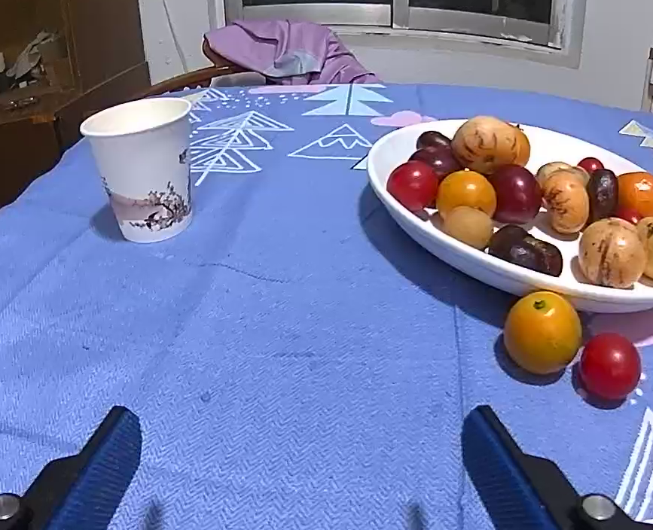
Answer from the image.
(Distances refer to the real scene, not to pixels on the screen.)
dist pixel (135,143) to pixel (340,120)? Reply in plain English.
Straight-line distance, pixel (135,143) to pixel (340,120): 11.1 in.
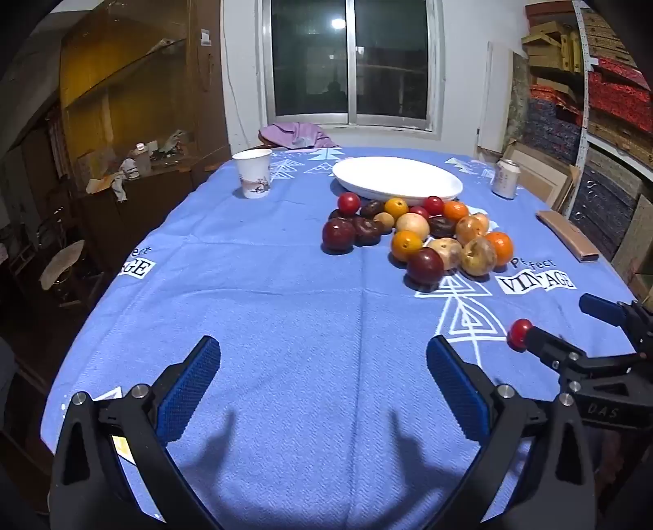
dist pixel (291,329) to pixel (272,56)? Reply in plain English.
Straight-line distance, pixel (291,329) to pixel (272,56): 69.4 in.
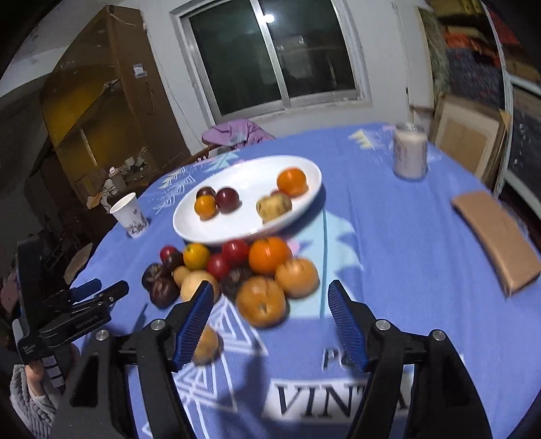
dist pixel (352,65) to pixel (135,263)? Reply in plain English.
Straight-line distance, pixel (352,65) to pixel (135,263): 62.5 in.
